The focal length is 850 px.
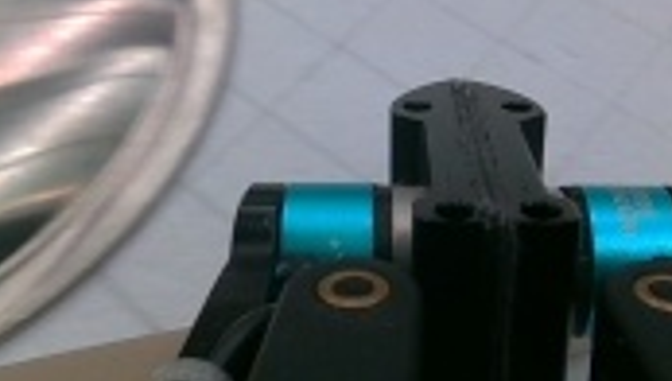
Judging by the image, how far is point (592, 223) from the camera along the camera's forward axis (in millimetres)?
76

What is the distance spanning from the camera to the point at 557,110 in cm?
14.7

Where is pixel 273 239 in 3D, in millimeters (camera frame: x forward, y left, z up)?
(78, 6, -4)

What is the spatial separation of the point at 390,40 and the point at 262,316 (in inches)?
3.77

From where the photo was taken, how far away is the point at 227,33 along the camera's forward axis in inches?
6.36

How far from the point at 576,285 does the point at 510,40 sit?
0.09m

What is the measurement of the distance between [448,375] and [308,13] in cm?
10.3

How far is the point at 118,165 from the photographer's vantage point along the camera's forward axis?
146mm

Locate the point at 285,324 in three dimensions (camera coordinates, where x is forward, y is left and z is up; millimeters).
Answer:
(64, 4, -10)

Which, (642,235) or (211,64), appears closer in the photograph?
(642,235)

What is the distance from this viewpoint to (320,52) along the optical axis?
15.8 centimetres

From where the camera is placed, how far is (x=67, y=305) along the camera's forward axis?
135mm

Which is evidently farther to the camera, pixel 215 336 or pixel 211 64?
pixel 211 64

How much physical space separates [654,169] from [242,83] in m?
0.07

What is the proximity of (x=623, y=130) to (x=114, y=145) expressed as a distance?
8.8cm

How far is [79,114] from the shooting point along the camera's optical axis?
0.494 ft

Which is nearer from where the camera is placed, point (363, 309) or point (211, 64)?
point (363, 309)

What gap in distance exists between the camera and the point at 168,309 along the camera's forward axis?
0.436ft

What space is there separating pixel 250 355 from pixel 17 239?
0.271ft

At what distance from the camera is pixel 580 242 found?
0.244 feet

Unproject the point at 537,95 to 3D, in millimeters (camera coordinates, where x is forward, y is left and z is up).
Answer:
(150, -36, 17)
